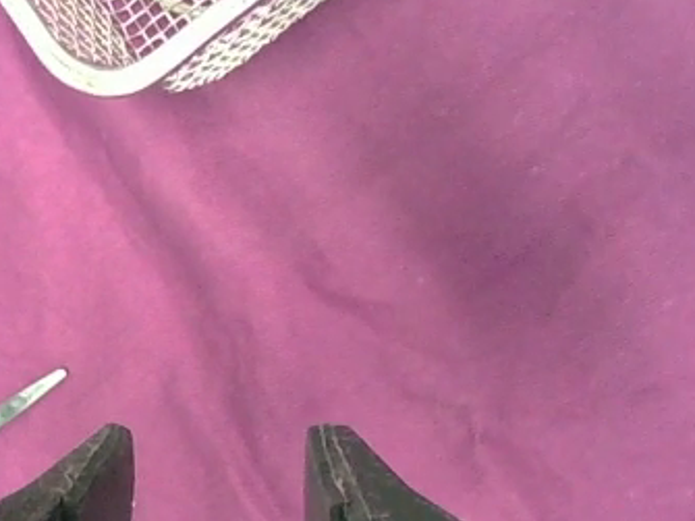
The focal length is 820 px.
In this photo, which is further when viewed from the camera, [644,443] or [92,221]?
[92,221]

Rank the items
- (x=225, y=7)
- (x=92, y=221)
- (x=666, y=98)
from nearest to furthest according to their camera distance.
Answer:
1. (x=225, y=7)
2. (x=666, y=98)
3. (x=92, y=221)

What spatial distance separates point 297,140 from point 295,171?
10 millimetres

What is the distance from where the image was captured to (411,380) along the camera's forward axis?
10.79 inches

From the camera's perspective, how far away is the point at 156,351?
0.955 feet

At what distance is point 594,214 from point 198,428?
0.15 metres

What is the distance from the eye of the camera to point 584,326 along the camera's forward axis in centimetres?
26.3

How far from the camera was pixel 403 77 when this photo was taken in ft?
0.87

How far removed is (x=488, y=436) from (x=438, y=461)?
0.73 inches

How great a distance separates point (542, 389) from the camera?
10.52 inches

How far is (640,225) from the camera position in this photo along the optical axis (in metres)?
0.26

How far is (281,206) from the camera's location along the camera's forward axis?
0.28 m

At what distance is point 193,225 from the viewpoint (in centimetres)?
27.9

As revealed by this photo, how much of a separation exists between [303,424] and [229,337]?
40 mm

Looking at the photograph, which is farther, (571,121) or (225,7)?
(571,121)

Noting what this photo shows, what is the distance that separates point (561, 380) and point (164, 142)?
0.499ft

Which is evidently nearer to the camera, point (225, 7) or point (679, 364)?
point (225, 7)

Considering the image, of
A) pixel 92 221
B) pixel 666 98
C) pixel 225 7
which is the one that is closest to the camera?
pixel 225 7

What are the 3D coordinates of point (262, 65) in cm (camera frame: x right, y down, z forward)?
(-2.8, -6.3, 27.3)

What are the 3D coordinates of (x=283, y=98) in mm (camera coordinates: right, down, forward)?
(-22, -52, 273)

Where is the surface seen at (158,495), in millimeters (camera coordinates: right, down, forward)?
(-72, 89, 297)

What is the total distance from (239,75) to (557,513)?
17.8cm

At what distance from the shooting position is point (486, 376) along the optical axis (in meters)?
0.27
